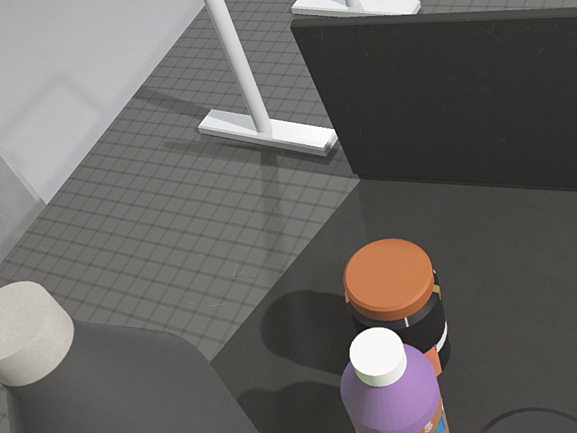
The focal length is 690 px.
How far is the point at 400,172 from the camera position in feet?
2.054

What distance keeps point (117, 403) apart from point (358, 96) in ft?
1.190

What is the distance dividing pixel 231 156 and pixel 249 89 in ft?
0.267

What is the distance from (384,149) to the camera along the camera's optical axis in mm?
599

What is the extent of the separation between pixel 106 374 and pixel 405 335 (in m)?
0.252

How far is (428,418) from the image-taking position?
0.402m

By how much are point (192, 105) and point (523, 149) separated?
401 mm

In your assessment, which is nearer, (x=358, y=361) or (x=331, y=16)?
(x=358, y=361)

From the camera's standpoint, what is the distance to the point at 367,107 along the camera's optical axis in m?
0.554

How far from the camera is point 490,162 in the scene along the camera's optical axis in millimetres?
575

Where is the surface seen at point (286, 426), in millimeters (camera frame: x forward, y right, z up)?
(512, -1, -155)

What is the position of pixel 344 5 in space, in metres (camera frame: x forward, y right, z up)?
(0.834, 0.067, 0.254)

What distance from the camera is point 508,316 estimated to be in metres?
0.521

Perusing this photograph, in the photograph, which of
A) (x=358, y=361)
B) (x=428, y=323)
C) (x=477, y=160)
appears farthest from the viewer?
(x=477, y=160)

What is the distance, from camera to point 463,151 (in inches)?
22.52

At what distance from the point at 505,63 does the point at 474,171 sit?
0.458 feet

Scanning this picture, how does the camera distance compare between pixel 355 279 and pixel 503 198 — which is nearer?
pixel 355 279

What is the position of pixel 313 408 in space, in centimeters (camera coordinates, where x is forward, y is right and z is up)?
(51.5, 1.9, -14.2)

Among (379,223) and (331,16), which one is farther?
(331,16)

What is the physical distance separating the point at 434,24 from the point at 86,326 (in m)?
0.315

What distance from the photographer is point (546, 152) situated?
1.782 ft

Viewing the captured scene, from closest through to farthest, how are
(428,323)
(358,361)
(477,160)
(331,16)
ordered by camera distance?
1. (358,361)
2. (428,323)
3. (477,160)
4. (331,16)

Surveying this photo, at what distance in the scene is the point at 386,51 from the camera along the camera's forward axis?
49.1 cm
